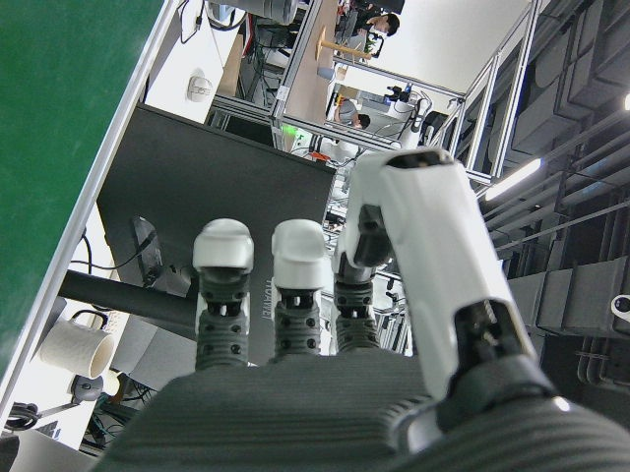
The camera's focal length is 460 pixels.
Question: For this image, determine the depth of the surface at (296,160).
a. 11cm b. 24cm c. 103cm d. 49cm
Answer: d.

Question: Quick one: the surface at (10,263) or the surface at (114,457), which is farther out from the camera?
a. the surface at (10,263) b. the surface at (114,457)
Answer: a.

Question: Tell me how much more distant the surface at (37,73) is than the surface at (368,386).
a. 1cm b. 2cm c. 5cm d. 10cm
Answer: d.

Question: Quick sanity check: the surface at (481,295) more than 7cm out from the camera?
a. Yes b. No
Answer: a.

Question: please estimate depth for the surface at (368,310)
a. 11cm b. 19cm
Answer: b.

